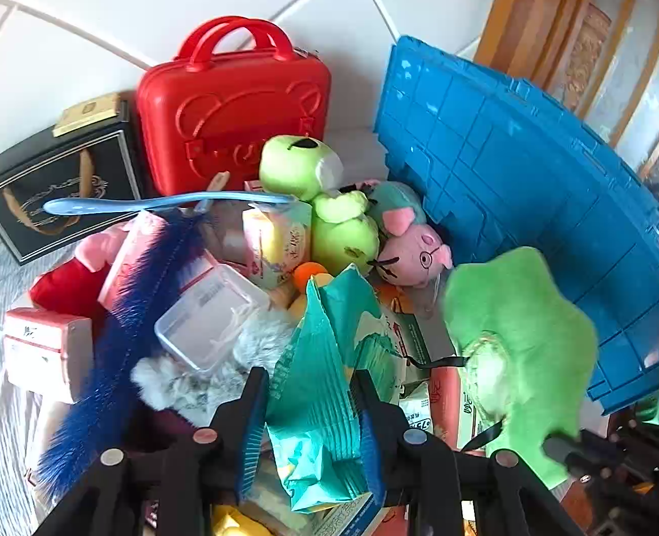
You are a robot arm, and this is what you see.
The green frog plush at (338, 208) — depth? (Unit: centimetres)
35 cm or so.
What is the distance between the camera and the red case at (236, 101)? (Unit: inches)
Close to 15 in.
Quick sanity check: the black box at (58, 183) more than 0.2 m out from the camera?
yes
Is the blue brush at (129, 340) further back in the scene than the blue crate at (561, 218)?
no
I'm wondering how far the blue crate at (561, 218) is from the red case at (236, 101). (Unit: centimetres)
About 42 cm.
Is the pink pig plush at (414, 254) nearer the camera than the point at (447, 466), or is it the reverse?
It's the point at (447, 466).
